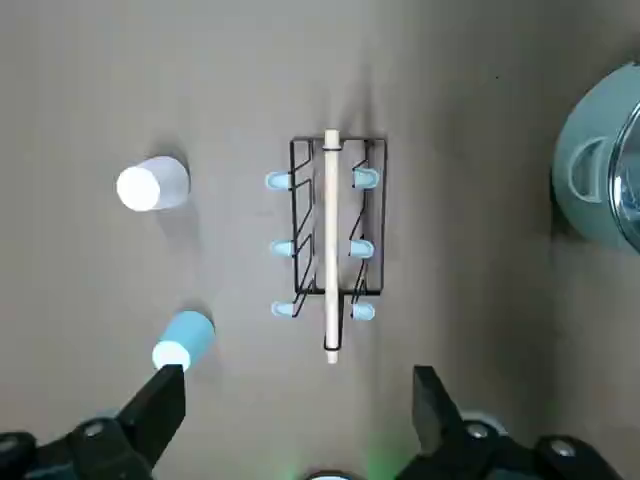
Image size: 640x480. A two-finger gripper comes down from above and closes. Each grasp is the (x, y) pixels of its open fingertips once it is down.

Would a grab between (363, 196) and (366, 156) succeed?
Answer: Yes

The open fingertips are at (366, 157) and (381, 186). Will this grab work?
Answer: Yes

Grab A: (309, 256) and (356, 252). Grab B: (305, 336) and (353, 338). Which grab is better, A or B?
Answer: A

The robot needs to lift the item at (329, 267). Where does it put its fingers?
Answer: [[317, 254], [348, 254]]

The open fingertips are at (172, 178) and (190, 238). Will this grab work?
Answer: No

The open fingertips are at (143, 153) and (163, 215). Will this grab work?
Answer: Yes

